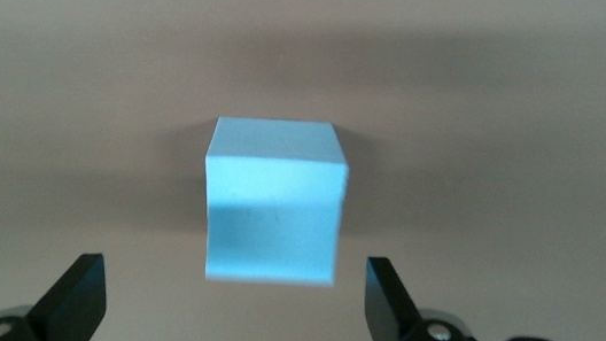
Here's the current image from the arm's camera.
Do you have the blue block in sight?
yes
